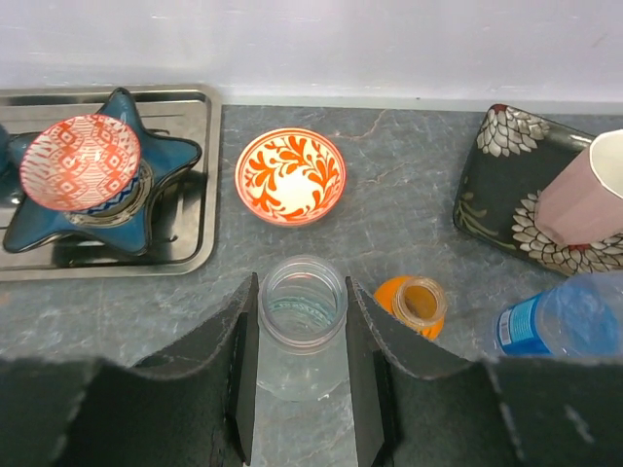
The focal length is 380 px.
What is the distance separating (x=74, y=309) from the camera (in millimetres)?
394

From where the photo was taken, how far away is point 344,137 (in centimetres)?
48.2

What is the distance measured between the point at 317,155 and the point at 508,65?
27.7 cm

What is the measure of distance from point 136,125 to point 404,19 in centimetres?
32.4

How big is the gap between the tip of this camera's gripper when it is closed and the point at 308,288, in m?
0.017

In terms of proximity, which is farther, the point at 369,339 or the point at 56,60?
the point at 56,60

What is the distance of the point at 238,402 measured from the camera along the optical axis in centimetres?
9.1

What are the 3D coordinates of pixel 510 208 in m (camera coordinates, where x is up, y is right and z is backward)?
(0.029, 0.232, -0.437)

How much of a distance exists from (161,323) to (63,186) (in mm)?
184

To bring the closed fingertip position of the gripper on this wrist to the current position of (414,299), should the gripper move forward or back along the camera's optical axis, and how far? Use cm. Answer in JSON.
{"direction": "forward", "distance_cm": 15.6}

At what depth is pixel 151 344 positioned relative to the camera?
38.2 centimetres

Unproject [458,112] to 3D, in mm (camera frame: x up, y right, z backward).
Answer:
(162, 197, -502)

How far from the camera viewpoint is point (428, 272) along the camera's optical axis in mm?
416

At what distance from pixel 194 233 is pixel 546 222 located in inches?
15.00

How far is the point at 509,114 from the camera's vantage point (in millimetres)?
473

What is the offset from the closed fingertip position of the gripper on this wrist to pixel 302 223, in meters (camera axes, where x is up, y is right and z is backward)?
(0.031, -0.005, -0.228)

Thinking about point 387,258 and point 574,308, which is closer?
point 574,308

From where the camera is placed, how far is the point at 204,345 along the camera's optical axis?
0.084m

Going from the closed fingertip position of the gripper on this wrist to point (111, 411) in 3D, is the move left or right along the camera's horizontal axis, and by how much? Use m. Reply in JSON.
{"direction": "left", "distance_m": 0.019}

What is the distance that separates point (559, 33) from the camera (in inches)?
17.13

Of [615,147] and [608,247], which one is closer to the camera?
[615,147]

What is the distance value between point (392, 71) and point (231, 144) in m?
0.227

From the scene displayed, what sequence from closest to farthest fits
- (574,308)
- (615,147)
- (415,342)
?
(415,342) < (574,308) < (615,147)

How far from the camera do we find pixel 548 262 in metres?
0.403

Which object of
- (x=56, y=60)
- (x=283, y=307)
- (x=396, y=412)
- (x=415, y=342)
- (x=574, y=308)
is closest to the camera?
(x=396, y=412)

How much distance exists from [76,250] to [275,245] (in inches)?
8.62

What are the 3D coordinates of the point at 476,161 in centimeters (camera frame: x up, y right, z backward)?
(8.6, 19.9, -45.3)
